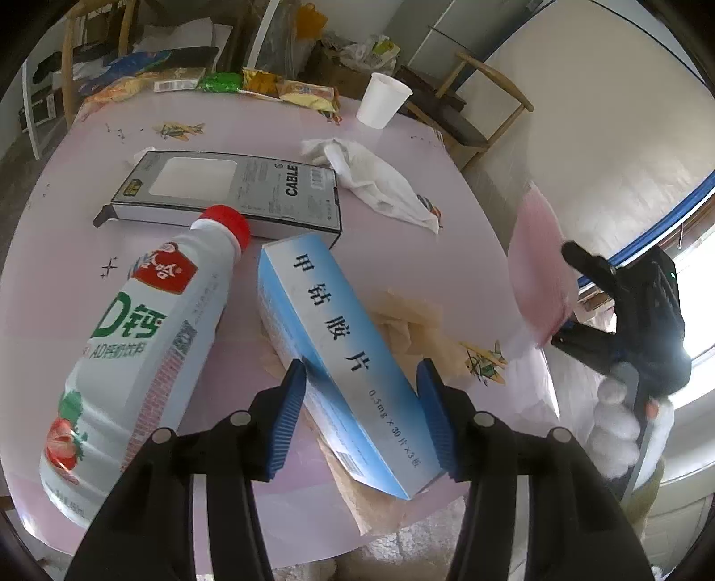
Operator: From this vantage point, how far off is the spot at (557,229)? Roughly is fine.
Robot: About 0.14 meters.
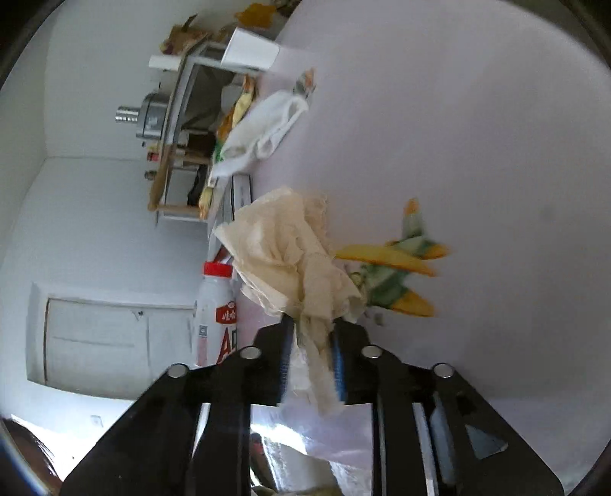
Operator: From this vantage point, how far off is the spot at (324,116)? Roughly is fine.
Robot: About 0.13 meters.
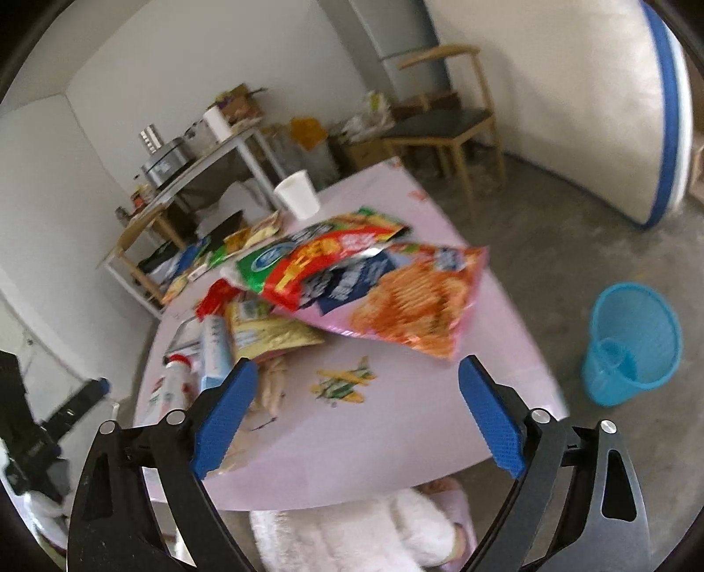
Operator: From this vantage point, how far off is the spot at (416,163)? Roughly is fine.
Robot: About 1.59 meters.
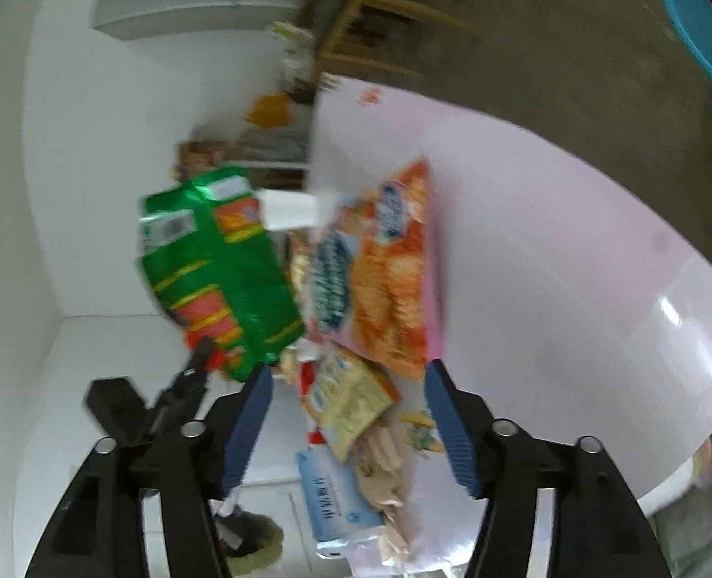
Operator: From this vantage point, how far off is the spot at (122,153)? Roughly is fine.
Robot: About 1.70 meters.
